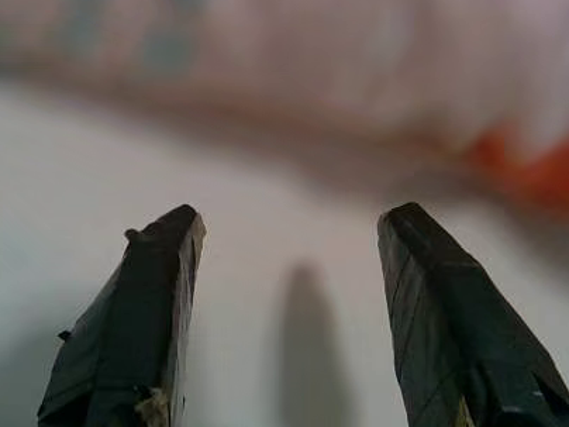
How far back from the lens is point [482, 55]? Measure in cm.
12.1 cm.
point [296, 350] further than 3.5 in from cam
Yes.
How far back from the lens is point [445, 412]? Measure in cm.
7.7 cm.
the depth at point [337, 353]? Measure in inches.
5.8 in.
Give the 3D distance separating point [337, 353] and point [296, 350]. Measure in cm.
1.0 cm.
